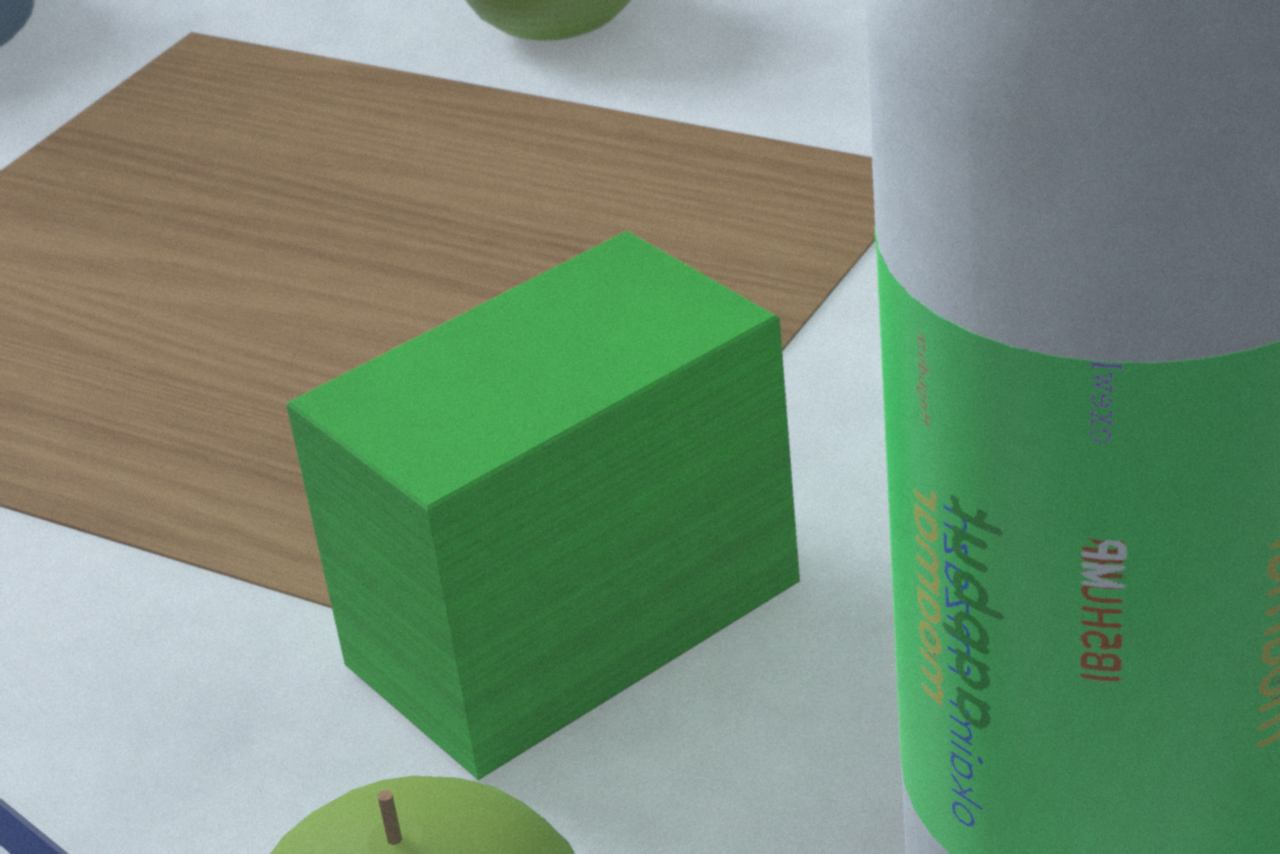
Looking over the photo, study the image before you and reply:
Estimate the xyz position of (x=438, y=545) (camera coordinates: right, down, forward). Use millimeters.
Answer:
(-38, 22, 458)

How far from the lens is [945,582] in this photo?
37.7cm

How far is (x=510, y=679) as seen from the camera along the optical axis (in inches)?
19.17

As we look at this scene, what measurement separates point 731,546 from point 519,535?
6.0 cm

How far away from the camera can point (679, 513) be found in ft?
1.636

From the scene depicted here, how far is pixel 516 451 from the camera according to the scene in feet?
1.522

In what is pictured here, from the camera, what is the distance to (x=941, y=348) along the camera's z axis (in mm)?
350

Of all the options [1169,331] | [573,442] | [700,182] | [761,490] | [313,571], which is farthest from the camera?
[700,182]

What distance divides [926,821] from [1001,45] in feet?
0.503

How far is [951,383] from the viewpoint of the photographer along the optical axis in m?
0.352

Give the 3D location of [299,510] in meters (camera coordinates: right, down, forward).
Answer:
(-0.080, 0.020, 0.574)

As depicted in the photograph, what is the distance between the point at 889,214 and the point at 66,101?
46.5 centimetres

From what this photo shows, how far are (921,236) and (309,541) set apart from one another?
25.5cm

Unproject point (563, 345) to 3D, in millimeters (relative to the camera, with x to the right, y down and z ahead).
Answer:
(-15, -16, 492)

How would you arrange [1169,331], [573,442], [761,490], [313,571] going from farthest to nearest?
[313,571]
[761,490]
[573,442]
[1169,331]

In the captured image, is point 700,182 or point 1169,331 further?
point 700,182

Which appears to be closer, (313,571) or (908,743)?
(908,743)

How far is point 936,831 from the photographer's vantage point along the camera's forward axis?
0.414 meters

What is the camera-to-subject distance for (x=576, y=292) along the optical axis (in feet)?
1.664

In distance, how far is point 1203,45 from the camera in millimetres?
310

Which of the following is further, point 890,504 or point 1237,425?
point 890,504

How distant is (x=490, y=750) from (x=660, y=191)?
0.228 metres

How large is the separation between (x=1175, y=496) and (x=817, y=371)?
0.844ft
